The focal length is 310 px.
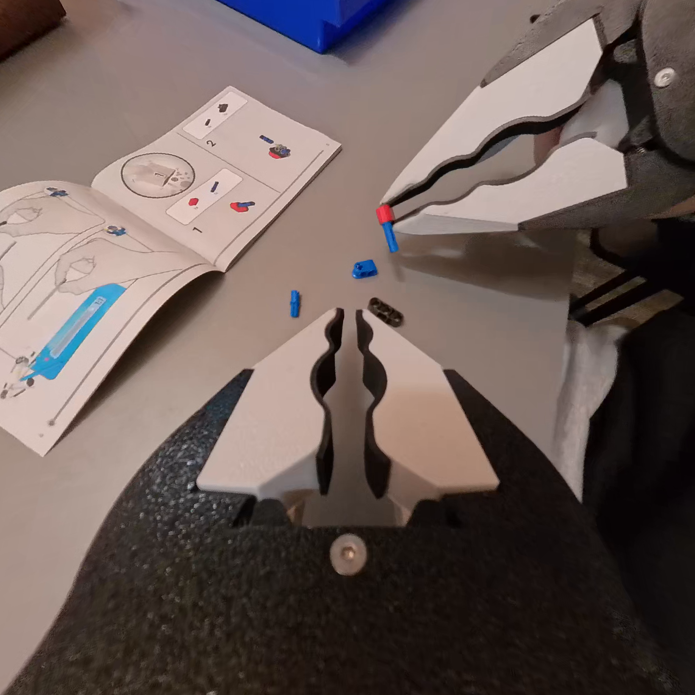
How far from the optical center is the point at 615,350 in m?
0.263

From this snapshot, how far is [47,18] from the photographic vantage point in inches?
9.19

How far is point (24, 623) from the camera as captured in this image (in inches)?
4.95

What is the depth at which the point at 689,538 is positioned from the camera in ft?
0.479

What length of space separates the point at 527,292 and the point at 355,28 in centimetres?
30.0

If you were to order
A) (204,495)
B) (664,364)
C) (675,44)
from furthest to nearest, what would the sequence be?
(664,364) > (675,44) > (204,495)

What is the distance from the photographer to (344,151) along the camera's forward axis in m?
0.233

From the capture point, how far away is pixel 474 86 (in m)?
0.278

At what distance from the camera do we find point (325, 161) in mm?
224

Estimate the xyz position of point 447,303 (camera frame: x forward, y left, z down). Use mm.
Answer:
(198, -66, -29)

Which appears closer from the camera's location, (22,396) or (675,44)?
(675,44)

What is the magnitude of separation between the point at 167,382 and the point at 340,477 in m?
0.104

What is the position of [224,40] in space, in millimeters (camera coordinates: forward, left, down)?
(260, 105, -262)

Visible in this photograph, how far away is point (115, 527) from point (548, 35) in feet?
0.683

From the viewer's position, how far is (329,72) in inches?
10.31

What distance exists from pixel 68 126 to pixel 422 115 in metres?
0.263

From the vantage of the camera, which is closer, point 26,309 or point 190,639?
point 190,639

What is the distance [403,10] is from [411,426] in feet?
1.415

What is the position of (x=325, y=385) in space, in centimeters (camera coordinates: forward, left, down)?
(10.7, 0.7, 1.3)

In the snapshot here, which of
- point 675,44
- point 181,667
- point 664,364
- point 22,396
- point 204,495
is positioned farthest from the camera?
point 664,364

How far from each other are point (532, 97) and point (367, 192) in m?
0.116

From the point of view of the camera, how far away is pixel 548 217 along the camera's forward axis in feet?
0.442

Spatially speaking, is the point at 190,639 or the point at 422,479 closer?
the point at 190,639
